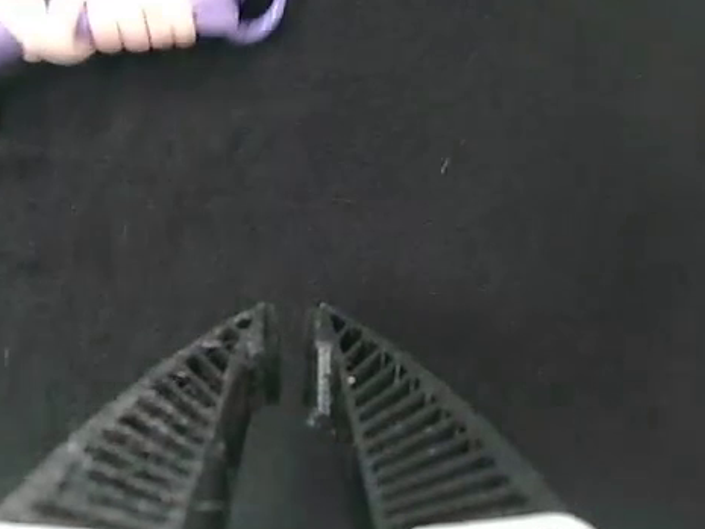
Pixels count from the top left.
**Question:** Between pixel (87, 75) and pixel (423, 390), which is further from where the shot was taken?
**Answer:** Pixel (87, 75).

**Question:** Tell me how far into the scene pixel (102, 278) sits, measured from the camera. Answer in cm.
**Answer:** 17.9cm.

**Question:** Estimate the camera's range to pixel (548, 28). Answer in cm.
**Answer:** 22.5cm.

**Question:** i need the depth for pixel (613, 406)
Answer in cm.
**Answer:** 20.6cm.

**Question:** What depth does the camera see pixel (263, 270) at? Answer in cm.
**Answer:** 18.9cm.

